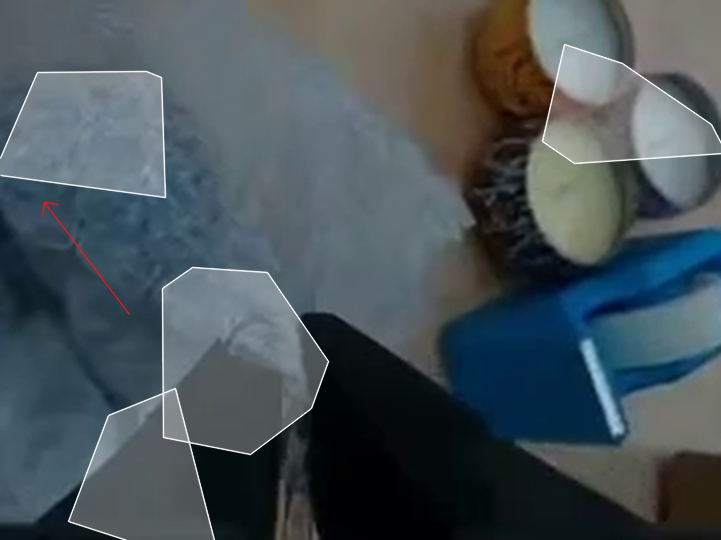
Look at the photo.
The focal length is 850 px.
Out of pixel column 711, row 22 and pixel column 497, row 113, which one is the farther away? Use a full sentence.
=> As for pixel column 711, row 22 and pixel column 497, row 113, the farther away is pixel column 711, row 22.
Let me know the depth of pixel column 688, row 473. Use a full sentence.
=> Pixel column 688, row 473 sits 38.8 cm from the camera.
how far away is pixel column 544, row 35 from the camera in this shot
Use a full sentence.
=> The picture puts pixel column 544, row 35 at a depth of 34.3 cm.
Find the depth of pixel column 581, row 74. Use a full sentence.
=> The picture puts pixel column 581, row 74 at a depth of 35.1 cm.
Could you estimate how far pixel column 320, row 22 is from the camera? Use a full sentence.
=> The range from the camera to pixel column 320, row 22 is 32.6 cm.
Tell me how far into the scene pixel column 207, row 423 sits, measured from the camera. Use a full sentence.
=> Pixel column 207, row 423 is at a depth of 7.3 cm.
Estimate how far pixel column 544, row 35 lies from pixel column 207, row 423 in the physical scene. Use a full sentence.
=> The distance separating pixel column 207, row 423 and pixel column 544, row 35 is roughly 30.2 cm.
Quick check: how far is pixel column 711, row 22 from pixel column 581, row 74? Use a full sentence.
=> The distance of pixel column 711, row 22 from pixel column 581, row 74 is about 15.2 cm.
